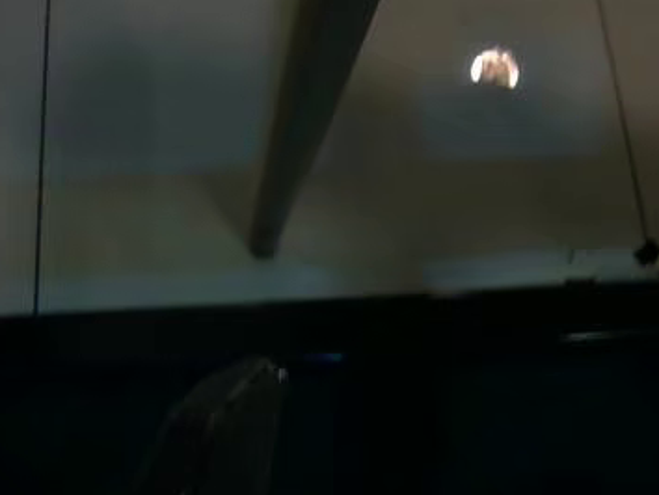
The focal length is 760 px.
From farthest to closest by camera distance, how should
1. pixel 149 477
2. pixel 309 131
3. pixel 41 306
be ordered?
pixel 41 306, pixel 309 131, pixel 149 477

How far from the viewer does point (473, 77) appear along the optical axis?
0.833m

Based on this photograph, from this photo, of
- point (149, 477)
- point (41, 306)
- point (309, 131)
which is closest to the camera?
point (149, 477)

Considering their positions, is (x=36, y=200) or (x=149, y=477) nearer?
(x=149, y=477)

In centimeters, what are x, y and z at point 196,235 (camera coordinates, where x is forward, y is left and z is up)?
(78.9, 13.0, 1.2)

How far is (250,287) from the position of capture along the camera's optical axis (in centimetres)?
77.3

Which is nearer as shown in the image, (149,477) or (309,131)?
(149,477)

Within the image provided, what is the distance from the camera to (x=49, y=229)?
0.791 meters

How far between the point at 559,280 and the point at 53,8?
609 millimetres

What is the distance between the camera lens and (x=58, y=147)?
32.15 inches

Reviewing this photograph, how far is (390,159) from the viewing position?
32.00 inches

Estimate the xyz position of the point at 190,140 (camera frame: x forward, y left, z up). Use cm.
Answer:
(81.9, 14.0, 11.0)

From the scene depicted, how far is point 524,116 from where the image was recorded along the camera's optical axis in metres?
0.821

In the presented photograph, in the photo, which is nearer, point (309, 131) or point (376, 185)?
point (309, 131)

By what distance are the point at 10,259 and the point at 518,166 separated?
51.8 centimetres

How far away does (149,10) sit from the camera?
859 millimetres

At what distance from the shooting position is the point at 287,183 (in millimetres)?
651

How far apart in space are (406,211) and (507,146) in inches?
5.24

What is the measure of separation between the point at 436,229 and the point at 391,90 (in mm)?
162

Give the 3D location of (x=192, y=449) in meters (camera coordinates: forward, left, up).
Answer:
(0.085, 0.015, -0.022)

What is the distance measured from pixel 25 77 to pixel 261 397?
81.9 cm

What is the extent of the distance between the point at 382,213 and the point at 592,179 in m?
0.232

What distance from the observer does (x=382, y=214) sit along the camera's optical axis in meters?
0.798
